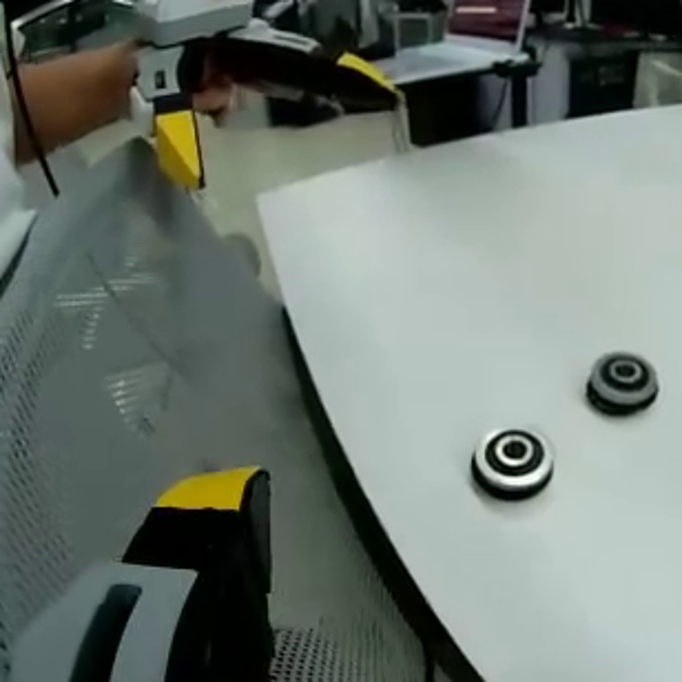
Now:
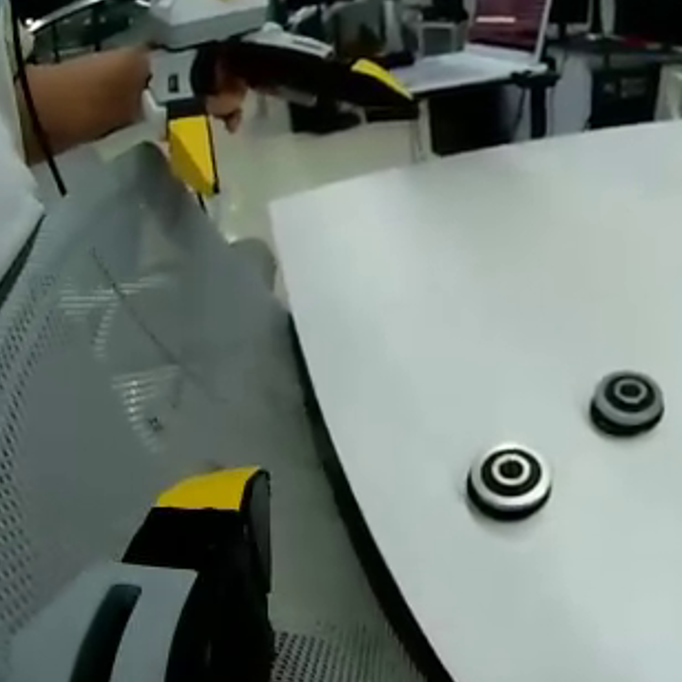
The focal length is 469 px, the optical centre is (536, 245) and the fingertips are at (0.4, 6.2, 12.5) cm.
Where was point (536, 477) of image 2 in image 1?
[539, 457]
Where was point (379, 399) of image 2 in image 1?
[378, 387]
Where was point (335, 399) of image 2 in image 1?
[334, 389]
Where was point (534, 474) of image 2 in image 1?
[537, 455]
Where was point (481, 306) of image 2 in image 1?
[473, 293]
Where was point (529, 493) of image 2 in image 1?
[532, 473]
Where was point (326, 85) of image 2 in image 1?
[311, 79]
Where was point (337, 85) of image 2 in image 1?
[322, 79]
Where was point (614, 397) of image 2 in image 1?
[610, 377]
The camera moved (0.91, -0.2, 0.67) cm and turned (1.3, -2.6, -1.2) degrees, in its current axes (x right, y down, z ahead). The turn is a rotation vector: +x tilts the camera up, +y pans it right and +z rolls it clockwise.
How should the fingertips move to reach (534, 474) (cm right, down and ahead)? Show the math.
In image 1: (537, 455)
Lens distortion: significant, but it mostly cancels in the depth
Without the rotation = (537, 455) rotated by (-1.3, 2.6, 1.2) degrees = (554, 468)
Shift in x = 554 − 534 = 20 px
Pixels from centre = 554 − 536 = 18 px
Depth = (focal length × move right − pixels from centre × move ahead) ÷ shift = (469 × 0.91 − 18 × 0.67) ÷ 20 = (426.79 − 12.06) ÷ 20 = 414.73 ÷ 20 = 20.7 cm
Right of the camera ≈ -0.1 cm
Down from the camera ≈ 11.0 cm
From the fingertips = (right, down, depth) − fingertips = (-0.1, 11.0, 20.7) − (0.4, 6.2, 12.5) = (-0.5, 4.8, 8.2) cm
Between the fingers? no
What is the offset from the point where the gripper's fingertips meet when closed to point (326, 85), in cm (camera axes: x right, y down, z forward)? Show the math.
In image 1: (311, 79)
Lens distortion: too large to triangulate
Depth by eye ≈ 26.3 cm
Right of the camera ≈ -13.3 cm
Down from the camera ≈ -10.2 cm
From the fingertips = (right, down, depth) − fingertips = (-13.3, -10.2, 26.3) − (0.4, 6.2, 12.5) = (-13.7, -16.4, 13.8) cm
Between the fingers? no
